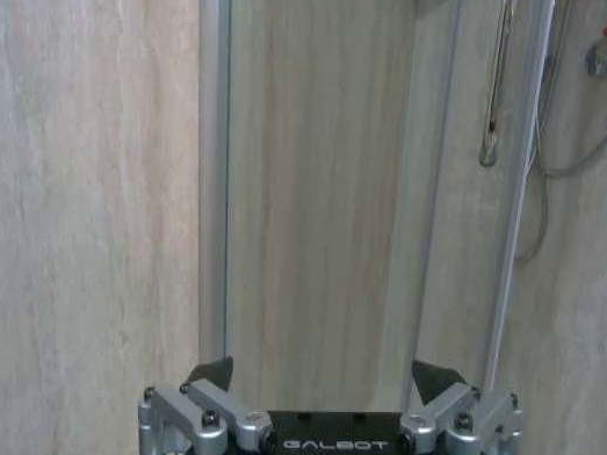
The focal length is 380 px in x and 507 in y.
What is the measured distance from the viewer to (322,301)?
88.8 centimetres

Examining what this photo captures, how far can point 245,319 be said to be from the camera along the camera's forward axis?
0.68m

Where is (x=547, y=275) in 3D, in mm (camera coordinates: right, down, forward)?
(651, 97, 989)

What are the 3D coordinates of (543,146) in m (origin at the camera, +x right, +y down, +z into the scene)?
(0.628, -0.157, 0.977)

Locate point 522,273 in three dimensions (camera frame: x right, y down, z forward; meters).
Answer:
(0.594, 0.094, 1.005)

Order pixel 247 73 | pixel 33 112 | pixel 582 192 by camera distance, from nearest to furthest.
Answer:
pixel 33 112 < pixel 247 73 < pixel 582 192

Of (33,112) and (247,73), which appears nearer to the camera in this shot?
(33,112)

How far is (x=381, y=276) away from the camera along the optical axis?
115.9cm

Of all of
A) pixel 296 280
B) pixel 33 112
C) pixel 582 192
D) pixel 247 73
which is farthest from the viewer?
pixel 582 192

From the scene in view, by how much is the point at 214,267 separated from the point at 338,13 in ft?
1.52

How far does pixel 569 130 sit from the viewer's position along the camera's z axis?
95.3 cm

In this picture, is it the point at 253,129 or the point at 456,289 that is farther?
the point at 253,129

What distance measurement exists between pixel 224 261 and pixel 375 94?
576 millimetres

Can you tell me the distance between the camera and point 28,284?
44.4cm

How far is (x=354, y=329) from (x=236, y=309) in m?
0.50

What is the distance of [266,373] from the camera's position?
736 millimetres

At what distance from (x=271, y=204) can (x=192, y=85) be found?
0.21 m

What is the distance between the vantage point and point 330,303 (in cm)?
93.4

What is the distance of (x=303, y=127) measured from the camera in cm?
70.1

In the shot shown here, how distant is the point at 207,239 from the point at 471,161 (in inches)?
15.85

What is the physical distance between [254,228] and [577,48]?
0.88 m

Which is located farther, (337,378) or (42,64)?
(337,378)

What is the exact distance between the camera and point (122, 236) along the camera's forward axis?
0.53 m
